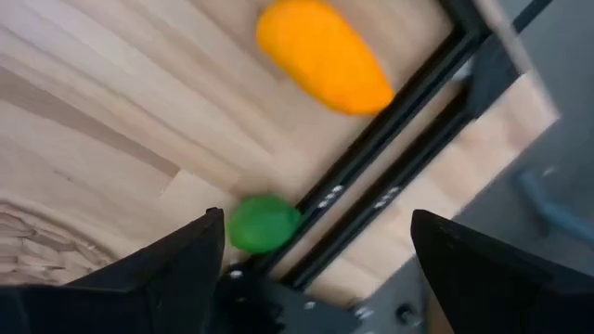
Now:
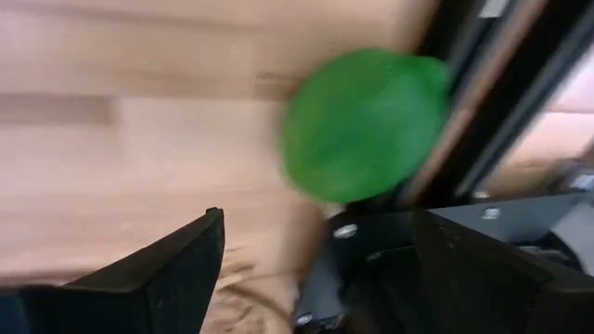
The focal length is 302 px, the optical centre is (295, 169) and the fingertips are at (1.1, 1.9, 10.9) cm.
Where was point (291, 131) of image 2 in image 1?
[238, 212]
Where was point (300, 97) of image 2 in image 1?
[245, 202]
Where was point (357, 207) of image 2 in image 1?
[248, 262]
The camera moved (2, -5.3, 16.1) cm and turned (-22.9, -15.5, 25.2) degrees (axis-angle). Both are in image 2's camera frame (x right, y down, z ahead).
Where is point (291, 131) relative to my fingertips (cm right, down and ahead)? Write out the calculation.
In image 1: (238, 212)
Lens distortion: small
With the camera's turn undone = (238, 212) rotated by (22.9, 15.5, -25.2) degrees = (316, 95)
Disparity in y = 95 - 131 = -36 px
Pixels from centre = 95 - 169 = -74 px
Depth = (focal length · move down - pixels from centre · move ahead) / disparity = (302 · (-5.3) - (-74) · 16.1) / (-36) = (-1600.6 - (-1191.4)) / (-36) = -409.2 / (-36) = 11.4 cm
Right of the camera = (x - centre x) · depth / focal length = (291 - 295) · 11.4 / 302 = -0.2 cm
Down from the camera = (y - centre y) · depth / focal length = (131 - 169) · 11.4 / 302 = -1.4 cm
From the fingertips = (right, down, depth) - fingertips = (-0.2, -1.4, 11.4) - (1.1, 1.9, 10.9) = (-1.3, -3.3, 0.5) cm
If I closed now, would that point be between the fingertips? no
